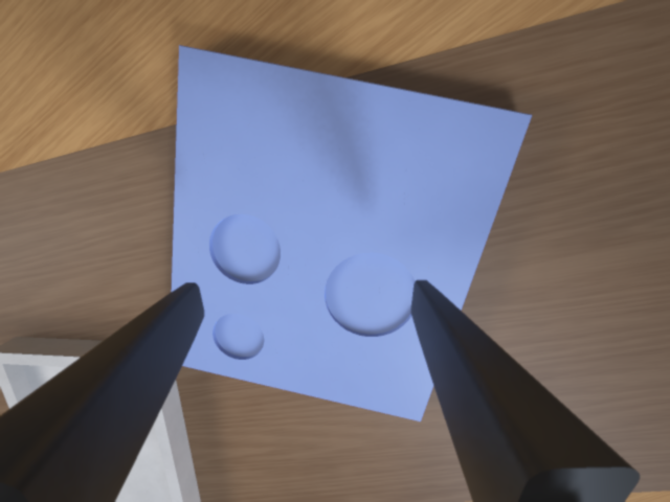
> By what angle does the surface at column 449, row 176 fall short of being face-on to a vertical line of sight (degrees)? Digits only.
0
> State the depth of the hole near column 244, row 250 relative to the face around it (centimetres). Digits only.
0.4
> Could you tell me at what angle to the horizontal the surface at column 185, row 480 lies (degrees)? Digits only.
90
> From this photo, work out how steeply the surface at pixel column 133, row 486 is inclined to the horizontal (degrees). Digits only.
0
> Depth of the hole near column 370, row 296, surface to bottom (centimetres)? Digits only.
0.3
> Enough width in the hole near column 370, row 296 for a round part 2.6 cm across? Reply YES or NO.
YES
